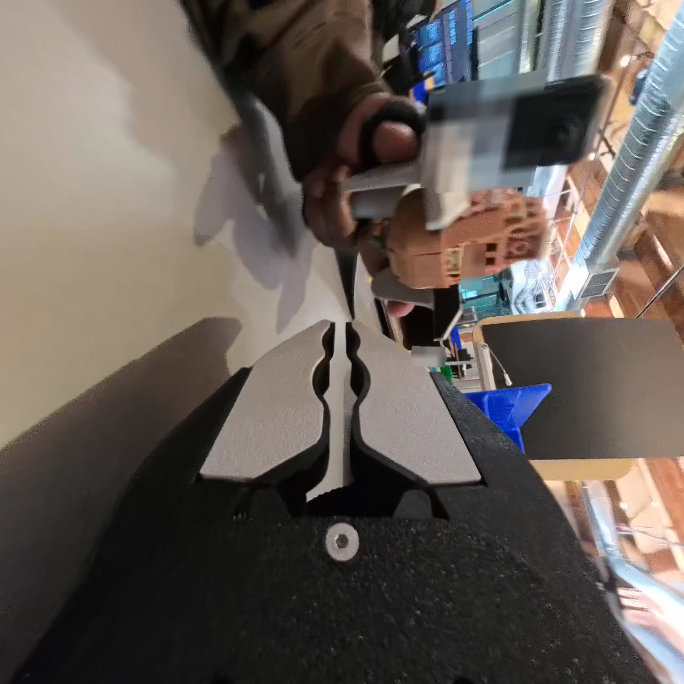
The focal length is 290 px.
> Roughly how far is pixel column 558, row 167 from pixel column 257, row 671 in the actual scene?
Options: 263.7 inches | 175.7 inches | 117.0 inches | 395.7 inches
263.7 inches
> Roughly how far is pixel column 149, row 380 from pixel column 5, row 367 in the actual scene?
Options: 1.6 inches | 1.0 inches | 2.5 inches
1.6 inches
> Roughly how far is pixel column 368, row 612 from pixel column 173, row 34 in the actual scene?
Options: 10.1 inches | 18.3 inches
10.1 inches
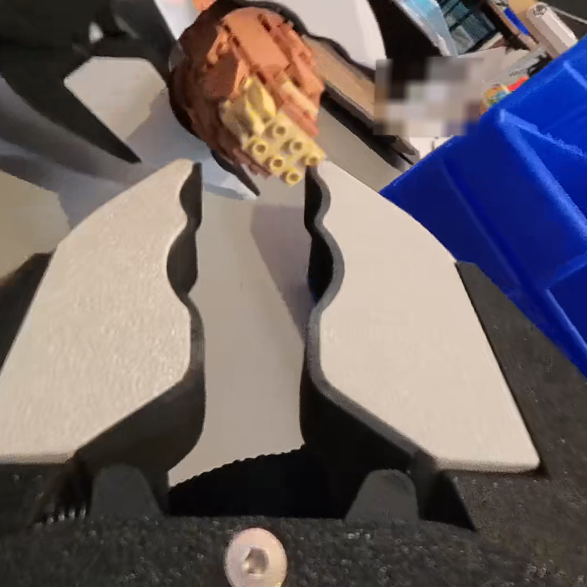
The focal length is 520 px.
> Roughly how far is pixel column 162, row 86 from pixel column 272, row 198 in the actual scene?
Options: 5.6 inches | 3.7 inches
5.6 inches
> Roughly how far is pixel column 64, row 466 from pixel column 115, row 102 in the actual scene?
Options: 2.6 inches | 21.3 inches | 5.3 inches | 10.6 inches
5.3 inches
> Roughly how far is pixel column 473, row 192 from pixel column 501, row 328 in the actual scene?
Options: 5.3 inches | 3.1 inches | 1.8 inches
5.3 inches
